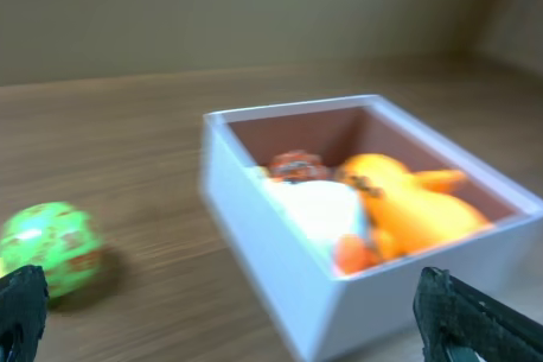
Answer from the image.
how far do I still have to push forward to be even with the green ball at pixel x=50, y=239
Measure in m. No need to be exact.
0.13
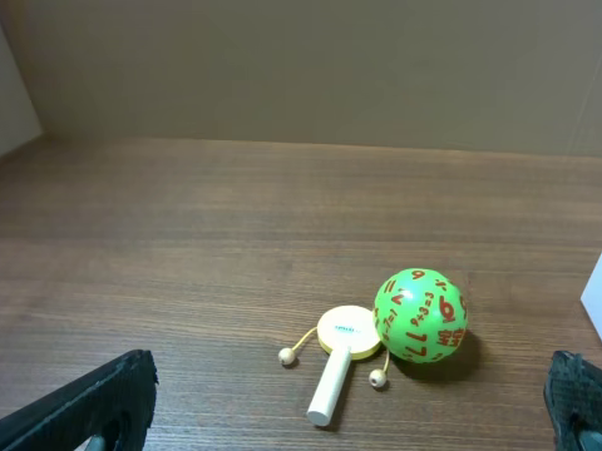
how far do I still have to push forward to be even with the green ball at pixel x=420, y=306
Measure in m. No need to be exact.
0.14
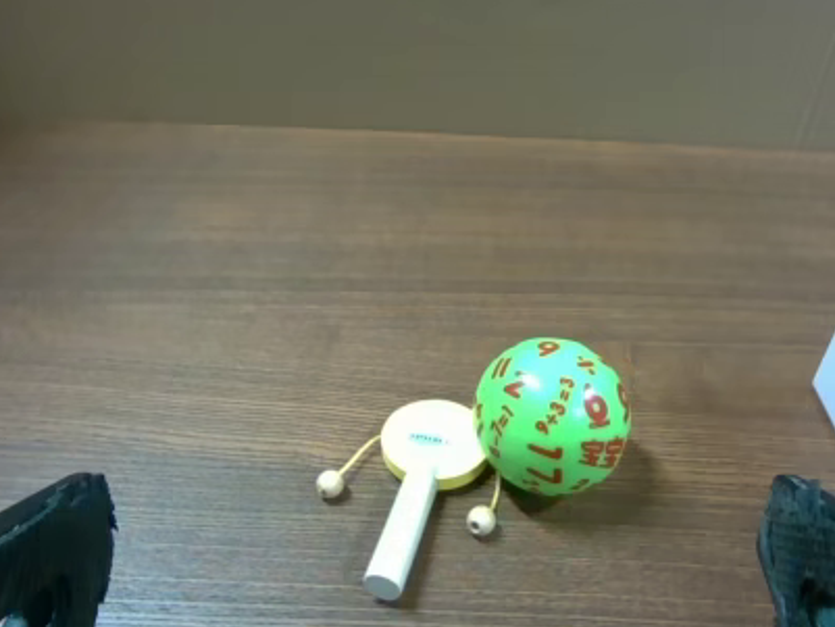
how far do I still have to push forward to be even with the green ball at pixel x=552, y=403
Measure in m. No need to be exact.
0.14
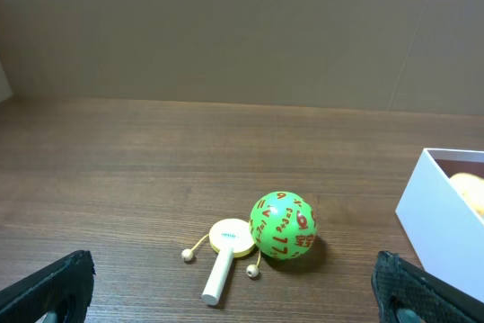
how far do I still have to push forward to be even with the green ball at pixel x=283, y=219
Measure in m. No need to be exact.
0.14
